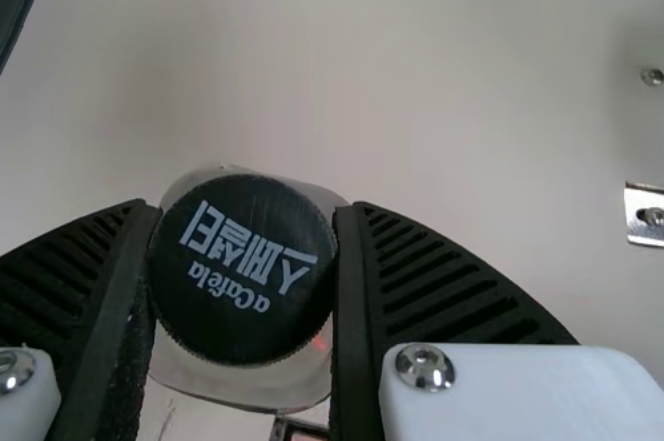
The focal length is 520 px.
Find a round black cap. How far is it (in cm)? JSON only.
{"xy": [241, 253], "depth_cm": 10.4}
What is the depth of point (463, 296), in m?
0.09
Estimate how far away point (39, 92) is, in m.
0.35
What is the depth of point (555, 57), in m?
0.34
